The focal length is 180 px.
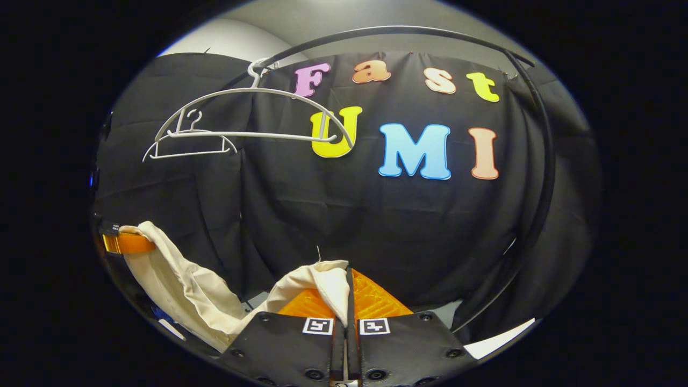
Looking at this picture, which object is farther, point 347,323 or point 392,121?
point 392,121

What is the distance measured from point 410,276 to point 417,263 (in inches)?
3.95

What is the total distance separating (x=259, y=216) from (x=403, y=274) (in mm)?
932

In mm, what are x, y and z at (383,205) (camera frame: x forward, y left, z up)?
(779, -177, -39)

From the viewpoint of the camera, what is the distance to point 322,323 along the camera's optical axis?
0.192ft

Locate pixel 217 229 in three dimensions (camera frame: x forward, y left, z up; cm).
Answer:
(88.5, 83.7, -23.6)

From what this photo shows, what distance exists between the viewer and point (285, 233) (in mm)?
940

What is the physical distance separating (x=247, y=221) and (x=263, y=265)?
41.1cm

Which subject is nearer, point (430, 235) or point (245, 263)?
point (430, 235)

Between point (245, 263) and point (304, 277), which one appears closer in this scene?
point (304, 277)

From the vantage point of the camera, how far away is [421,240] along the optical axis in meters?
0.74

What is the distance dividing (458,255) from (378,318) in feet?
2.96

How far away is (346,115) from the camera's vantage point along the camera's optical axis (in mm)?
813

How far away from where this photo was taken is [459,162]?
66.3 centimetres

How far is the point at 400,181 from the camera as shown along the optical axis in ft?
2.46

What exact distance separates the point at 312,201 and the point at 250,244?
645 millimetres

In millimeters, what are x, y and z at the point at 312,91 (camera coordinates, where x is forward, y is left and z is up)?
(866, 203, 747)

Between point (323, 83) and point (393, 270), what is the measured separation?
1.30 metres

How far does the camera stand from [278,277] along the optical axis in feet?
3.39

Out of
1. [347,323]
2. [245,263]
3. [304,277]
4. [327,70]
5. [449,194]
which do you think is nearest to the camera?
[347,323]

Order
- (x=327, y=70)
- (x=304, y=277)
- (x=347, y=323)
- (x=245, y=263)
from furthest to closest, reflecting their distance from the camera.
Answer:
(x=245, y=263)
(x=327, y=70)
(x=304, y=277)
(x=347, y=323)

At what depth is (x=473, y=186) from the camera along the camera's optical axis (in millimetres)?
649

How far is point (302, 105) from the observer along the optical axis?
887 mm
